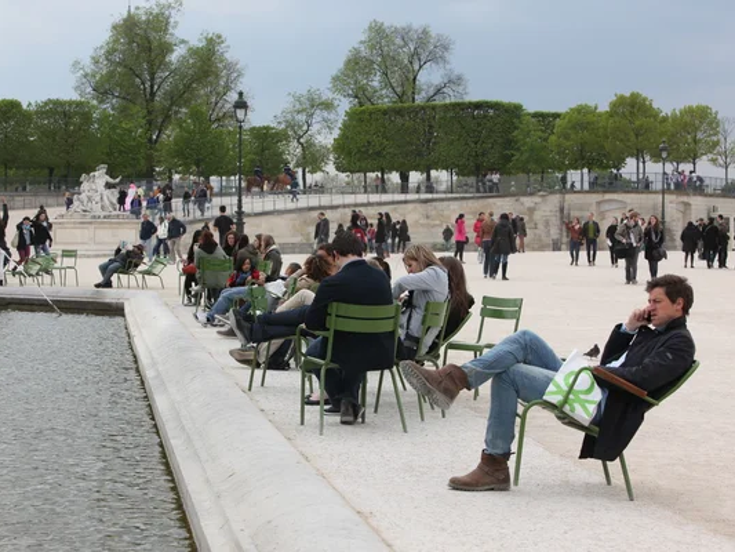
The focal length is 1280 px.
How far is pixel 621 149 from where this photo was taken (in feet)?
235

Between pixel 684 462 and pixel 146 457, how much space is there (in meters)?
2.80

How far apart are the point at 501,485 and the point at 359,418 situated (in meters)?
1.89

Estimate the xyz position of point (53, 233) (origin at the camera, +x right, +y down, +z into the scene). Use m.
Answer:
(-9.18, -1.23, 37.42)

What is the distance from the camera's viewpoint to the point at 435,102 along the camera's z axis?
6741 cm

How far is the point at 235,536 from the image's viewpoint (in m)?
4.61

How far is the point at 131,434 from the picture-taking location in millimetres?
7605

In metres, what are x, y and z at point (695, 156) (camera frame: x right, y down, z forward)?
(20.16, -7.33, 79.06)

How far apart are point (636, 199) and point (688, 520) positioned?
58.7 m

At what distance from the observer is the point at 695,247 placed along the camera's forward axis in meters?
30.9

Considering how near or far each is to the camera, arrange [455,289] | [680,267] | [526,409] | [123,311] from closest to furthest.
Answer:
[526,409] < [455,289] < [123,311] < [680,267]

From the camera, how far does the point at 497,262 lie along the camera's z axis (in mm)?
24445

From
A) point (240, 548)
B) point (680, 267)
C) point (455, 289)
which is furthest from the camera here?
point (680, 267)

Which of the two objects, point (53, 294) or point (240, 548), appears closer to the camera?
point (240, 548)

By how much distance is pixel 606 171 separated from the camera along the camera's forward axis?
6874 centimetres

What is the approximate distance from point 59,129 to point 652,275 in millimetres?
45763

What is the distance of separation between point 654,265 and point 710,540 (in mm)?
17689

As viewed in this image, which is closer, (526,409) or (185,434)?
(526,409)

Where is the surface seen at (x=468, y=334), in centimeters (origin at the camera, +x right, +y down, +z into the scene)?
(104, 60, 1324)

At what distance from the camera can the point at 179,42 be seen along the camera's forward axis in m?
64.3

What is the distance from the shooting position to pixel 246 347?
9789 millimetres

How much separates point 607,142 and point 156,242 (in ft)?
147

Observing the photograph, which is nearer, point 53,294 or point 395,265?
point 53,294
